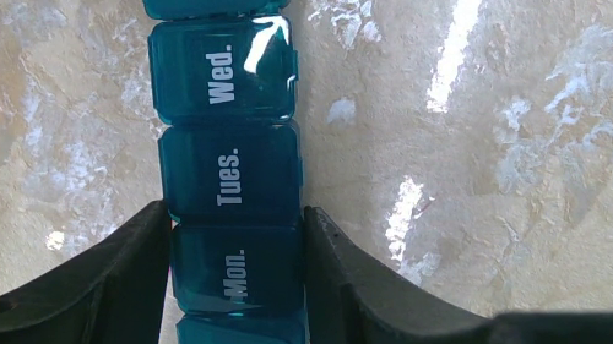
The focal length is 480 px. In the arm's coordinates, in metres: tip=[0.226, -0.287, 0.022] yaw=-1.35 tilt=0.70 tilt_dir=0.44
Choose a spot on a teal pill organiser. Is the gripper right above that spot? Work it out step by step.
Teal pill organiser: pixel (229, 146)
Spot straight below the gripper: (237, 214)
Gap right in the picture: about 0.001 m
Gap up in the picture: about 0.024 m
Picture right, in the arm's axes = (cos(yaw), sin(yaw)) = (cos(-1.35), sin(-1.35)) = (0.219, -0.976)
Picture up, in the arm's axes = (-sin(yaw), cos(yaw)) = (0.976, 0.219)
Move = gap right * picture right + gap up * picture up = 0.001 * (0.219, -0.976) + 0.024 * (0.976, 0.219) = (0.024, 0.004) m
New position = tip + move = (0.226, -0.287) + (0.024, 0.004) = (0.250, -0.283) m
Length of the move = sqrt(0.024^2 + 0.004^2) = 0.024 m
Lined up (within 0.02 m)? 0.024 >= 0.02, so no
